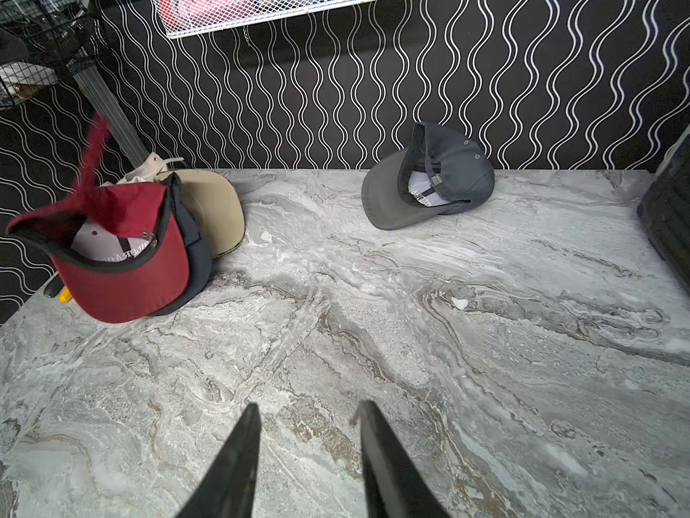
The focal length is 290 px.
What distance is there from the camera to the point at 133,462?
13.19 inches

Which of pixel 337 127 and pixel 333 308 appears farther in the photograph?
pixel 337 127

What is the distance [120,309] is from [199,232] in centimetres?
16.4

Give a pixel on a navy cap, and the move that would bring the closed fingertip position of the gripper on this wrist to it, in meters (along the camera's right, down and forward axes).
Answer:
[199,255], offset (-0.245, -0.054, 0.382)

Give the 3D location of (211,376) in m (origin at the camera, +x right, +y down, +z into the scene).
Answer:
(-0.191, 0.156, 0.395)

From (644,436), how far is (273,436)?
38.0 centimetres

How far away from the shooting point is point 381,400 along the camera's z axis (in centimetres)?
35.9

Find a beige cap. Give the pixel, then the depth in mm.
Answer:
(216, 210), 559 mm

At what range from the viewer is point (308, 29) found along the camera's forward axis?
0.525 meters

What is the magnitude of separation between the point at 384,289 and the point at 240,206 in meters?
0.336

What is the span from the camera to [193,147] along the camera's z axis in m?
0.761

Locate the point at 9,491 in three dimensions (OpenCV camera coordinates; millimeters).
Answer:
(-424, 275, 324)

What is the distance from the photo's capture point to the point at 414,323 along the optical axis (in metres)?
0.420

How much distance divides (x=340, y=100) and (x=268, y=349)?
48.0 cm

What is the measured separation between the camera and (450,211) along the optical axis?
1.758 feet

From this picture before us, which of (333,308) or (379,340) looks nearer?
(379,340)

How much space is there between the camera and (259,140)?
2.314ft

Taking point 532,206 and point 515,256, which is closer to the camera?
point 515,256

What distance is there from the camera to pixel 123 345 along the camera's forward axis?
440mm
